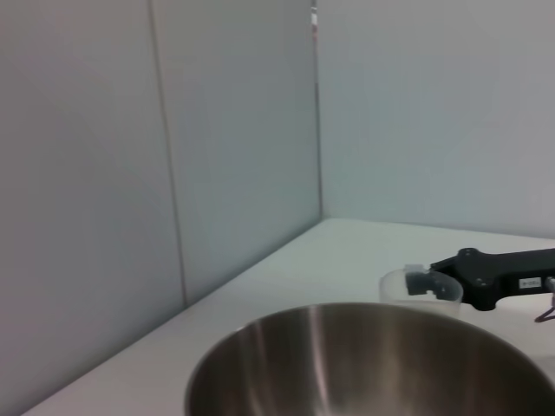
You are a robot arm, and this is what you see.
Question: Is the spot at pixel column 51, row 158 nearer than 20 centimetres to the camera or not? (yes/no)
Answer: No

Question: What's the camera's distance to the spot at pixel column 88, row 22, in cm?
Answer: Approximately 48.5 centimetres

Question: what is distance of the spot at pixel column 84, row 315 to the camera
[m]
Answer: Approximately 0.512 metres

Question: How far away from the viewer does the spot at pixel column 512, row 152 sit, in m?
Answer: Approximately 0.797 metres

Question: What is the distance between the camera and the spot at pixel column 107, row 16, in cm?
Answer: Approximately 50.4 centimetres

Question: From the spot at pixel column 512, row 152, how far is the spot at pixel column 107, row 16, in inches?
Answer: Approximately 23.7 inches

